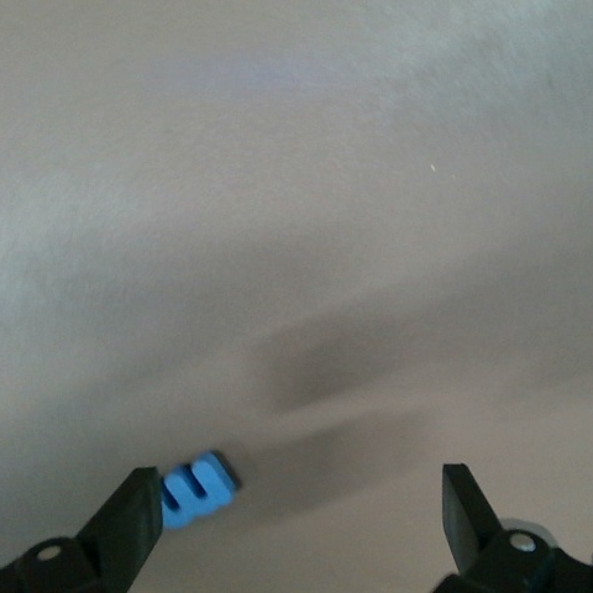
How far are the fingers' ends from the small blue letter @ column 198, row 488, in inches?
Close to 2.8 inches.
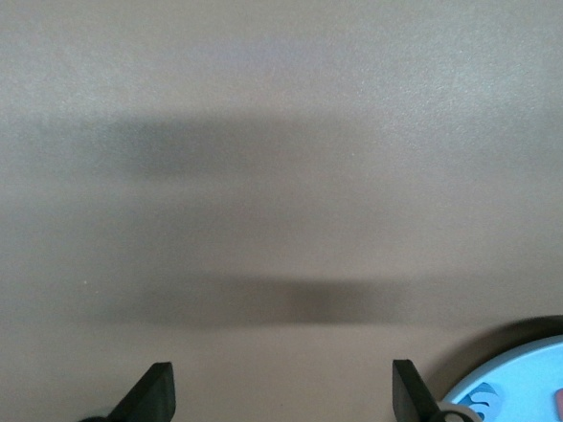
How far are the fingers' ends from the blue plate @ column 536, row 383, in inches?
Close to 6.6 inches.
